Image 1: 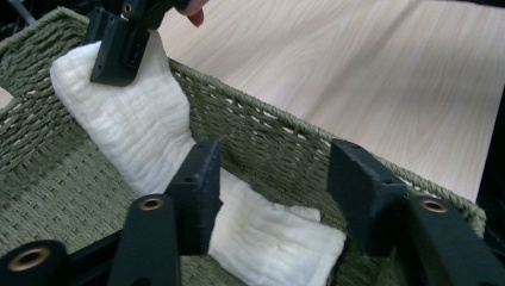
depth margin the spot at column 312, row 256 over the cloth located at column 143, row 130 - 42 millimeters
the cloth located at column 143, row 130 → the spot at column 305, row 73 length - 251 millimeters
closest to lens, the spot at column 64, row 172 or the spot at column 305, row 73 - The spot at column 64, row 172
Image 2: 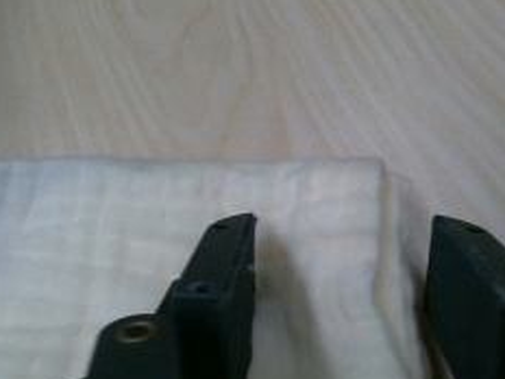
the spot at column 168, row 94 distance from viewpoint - 152 millimeters
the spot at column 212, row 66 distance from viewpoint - 155 millimeters
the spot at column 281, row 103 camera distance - 143 millimeters
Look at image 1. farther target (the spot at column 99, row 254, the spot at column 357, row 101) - The spot at column 357, row 101
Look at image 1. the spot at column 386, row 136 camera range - 305 millimeters
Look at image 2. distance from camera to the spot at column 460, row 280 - 75 millimeters
